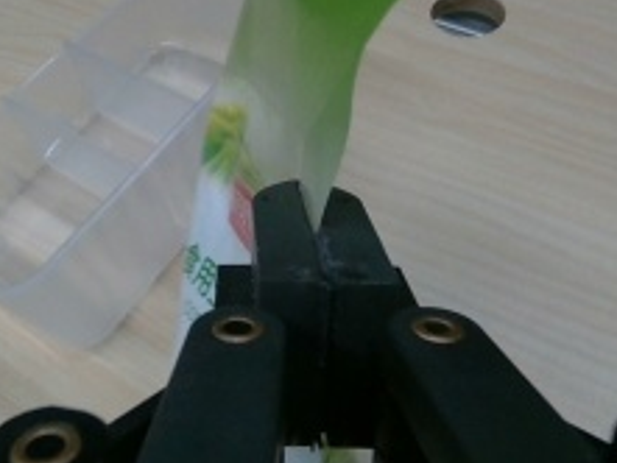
[INFO] depth of the surface at <367, 188>: 353 mm
[INFO] the surface at <409, 207> camera range: 345 mm
[INFO] the surface at <406, 330> camera range: 74 mm
[INFO] lens-to-surface at <414, 419> distance: 67 mm
[INFO] the surface at <403, 76> or the surface at <283, 294> farther away: The surface at <403, 76>
[INFO] viewer distance to the surface at <143, 366>: 305 mm
[INFO] the surface at <409, 207> to the surface at <283, 294> dist: 271 mm
